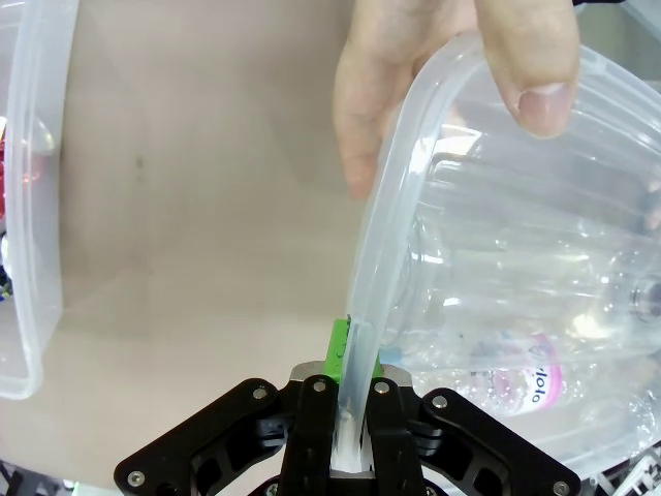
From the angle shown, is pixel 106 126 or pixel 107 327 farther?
pixel 107 327

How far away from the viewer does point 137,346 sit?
0.309 m

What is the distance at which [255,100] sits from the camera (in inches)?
10.23

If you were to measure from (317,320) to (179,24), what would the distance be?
274mm

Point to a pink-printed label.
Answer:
[537, 382]

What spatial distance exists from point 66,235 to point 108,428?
0.226 metres

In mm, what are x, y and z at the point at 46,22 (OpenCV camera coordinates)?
(-203, -166, 173)

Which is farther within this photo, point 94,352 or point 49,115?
point 94,352

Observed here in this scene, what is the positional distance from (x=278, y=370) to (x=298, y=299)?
79 millimetres

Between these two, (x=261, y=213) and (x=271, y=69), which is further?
(x=261, y=213)

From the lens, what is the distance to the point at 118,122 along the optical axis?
0.800 ft

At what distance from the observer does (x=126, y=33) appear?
0.221 metres

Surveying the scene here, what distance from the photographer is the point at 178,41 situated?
0.232 metres

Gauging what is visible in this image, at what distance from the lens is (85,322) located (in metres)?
0.292

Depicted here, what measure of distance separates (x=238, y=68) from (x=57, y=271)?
0.757ft

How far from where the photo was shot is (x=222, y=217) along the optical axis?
0.936ft

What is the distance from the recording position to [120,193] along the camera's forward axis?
0.861 ft

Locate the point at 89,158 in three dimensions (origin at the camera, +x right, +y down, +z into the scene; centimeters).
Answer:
(-19.1, -7.5, 24.8)
